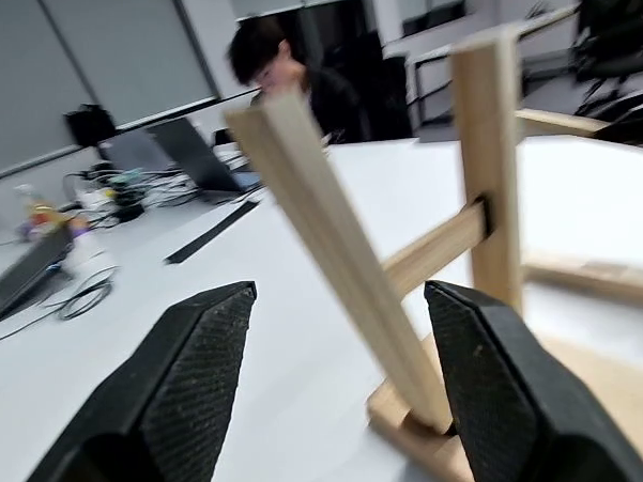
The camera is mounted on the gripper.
> In this photo, does the point at (36, 338) lie less than 800 millimetres from the point the shot was taken from?
Options: Yes | No
Yes
> Camera-to-point at (223, 301) range?
Options: 79 millimetres | 39 millimetres
79 millimetres
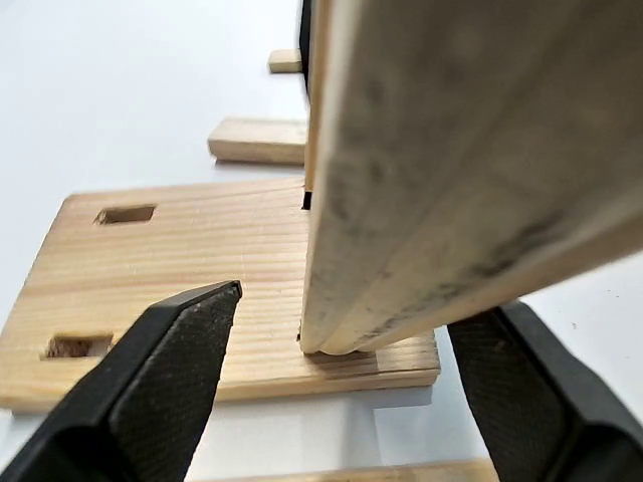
> In this photo, does the point at (503, 465) lie less than 41 millimetres from the point the shot was taken from?
Options: No | Yes
No
> Camera-to-point at (81, 329) range?
Options: 140 millimetres | 488 millimetres | 322 millimetres | 212 millimetres
140 millimetres
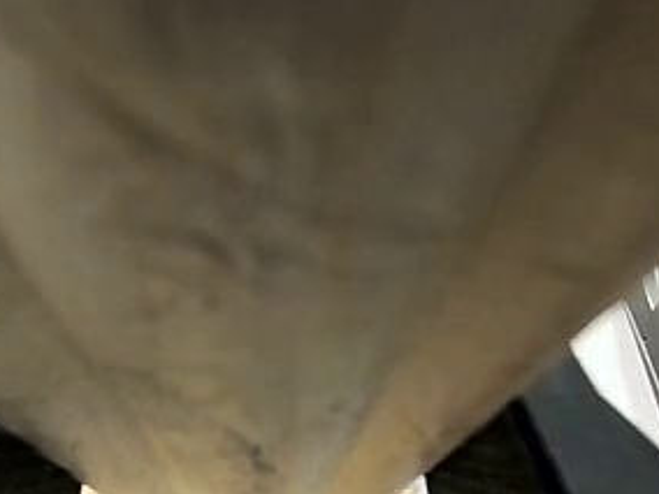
> In this photo, does the point at (205, 300) lie less than 24 millimetres from the point the shot was taken from?
Options: Yes | No
No
> Camera-to-point at (504, 481) range?
Options: 107 millimetres | 68 millimetres | 169 millimetres
68 millimetres
